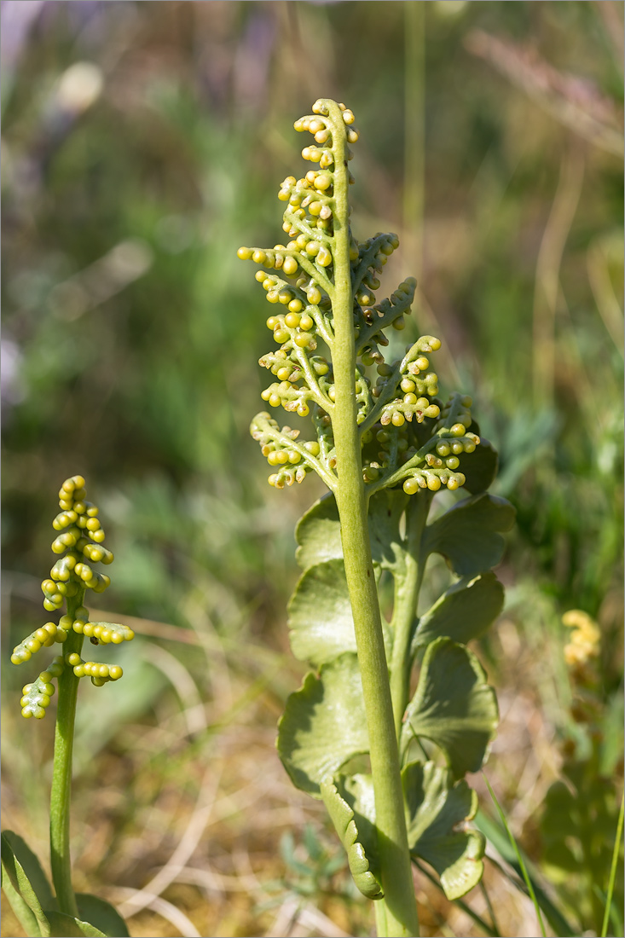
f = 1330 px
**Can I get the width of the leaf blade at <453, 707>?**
0.8 cm

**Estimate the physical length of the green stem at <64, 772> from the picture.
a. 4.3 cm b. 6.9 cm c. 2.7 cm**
c

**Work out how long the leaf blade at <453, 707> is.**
1.2 cm

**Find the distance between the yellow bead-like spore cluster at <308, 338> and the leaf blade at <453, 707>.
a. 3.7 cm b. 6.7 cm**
a

